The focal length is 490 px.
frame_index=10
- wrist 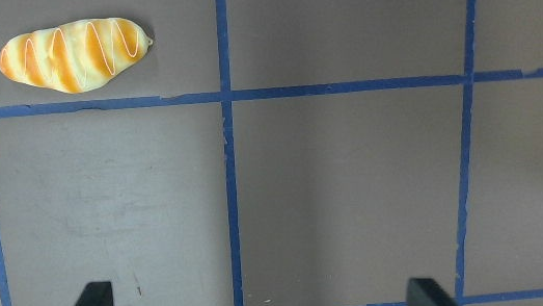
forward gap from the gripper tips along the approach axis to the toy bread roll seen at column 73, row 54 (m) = 0.282
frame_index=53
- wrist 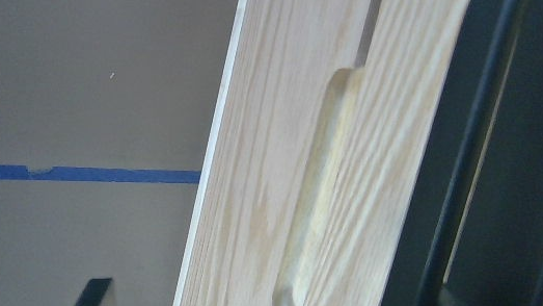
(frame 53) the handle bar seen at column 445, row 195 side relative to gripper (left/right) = right
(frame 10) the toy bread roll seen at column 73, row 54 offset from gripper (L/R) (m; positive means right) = -0.150
